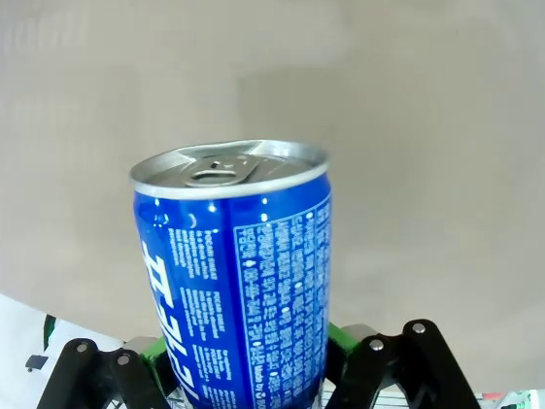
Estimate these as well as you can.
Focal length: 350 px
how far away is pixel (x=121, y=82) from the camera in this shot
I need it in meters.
0.173 meters.

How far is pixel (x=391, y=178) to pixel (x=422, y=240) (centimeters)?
That's roughly 4.7 centimeters.

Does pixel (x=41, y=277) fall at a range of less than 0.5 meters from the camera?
Yes

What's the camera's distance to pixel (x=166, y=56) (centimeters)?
That's 16.2 centimeters.

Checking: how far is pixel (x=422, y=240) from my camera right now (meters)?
It's 0.196 meters away.

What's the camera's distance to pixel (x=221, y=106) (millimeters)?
I'd estimate 173 millimeters.

